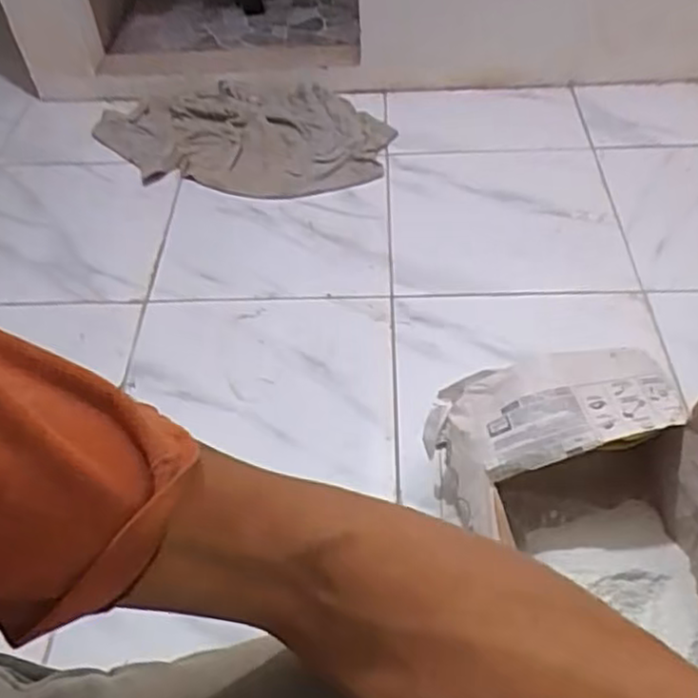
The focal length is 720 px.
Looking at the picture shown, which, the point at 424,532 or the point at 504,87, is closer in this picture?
the point at 424,532

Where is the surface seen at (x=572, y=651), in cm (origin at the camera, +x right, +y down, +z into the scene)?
(8.0, 10.9, 25.5)

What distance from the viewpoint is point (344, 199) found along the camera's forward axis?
1.296 m

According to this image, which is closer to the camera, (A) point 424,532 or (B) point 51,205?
(A) point 424,532

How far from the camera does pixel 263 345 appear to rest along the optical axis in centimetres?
109.0

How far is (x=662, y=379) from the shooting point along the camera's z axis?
80.2cm

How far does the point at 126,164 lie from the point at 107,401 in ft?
4.062

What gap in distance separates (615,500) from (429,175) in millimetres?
699

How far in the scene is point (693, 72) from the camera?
152.3 cm

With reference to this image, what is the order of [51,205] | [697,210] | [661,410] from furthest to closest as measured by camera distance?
[51,205], [697,210], [661,410]

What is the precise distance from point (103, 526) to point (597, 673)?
17.8cm

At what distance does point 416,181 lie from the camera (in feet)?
4.376

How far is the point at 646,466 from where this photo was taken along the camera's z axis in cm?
85.6

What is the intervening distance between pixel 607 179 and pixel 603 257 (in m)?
0.231

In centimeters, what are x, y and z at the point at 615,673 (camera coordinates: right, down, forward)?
(9.5, 11.6, 25.3)

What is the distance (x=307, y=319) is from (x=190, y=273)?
229 millimetres

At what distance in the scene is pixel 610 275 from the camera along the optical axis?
1128 mm

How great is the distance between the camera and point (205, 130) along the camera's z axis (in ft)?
4.900

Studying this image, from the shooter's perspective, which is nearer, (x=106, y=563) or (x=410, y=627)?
(x=106, y=563)

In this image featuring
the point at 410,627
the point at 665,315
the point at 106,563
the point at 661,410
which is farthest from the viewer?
the point at 665,315

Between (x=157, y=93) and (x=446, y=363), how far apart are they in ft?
2.978

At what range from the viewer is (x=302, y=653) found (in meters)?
0.284

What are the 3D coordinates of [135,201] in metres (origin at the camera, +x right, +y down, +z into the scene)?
(-0.396, -0.274, 1.339)
